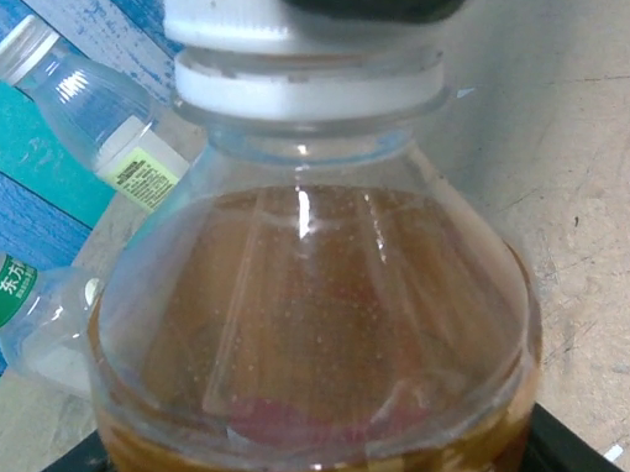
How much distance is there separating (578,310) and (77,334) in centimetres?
26.2

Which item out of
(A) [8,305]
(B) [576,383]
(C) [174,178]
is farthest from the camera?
(C) [174,178]

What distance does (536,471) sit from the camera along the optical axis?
64 mm

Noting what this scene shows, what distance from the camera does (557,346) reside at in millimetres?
201

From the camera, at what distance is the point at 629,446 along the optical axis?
16.8 cm

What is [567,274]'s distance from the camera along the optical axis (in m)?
0.215

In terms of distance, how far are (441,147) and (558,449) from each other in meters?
0.265

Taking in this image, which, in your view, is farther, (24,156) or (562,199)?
(24,156)

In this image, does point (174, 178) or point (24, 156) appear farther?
point (24, 156)

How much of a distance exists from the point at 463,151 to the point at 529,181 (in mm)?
53

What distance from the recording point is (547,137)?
26.3cm

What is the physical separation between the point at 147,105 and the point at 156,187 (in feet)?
0.171

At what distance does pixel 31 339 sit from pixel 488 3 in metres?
0.393

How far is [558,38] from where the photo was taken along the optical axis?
0.987 feet

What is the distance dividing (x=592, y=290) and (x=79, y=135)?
288mm

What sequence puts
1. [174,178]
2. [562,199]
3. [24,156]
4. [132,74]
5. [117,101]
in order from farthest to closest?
[132,74] > [24,156] > [174,178] > [117,101] > [562,199]

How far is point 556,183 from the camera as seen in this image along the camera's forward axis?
9.60 inches

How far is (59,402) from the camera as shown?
0.417 m

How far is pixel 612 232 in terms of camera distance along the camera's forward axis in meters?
0.213

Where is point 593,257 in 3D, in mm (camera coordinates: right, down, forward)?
(125, 10, 212)

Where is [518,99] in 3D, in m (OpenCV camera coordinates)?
(0.126, -0.085, 0.293)

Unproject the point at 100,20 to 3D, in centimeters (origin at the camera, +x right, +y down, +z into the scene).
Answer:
(-29.0, -29.1, 64.5)

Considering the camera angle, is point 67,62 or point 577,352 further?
point 67,62
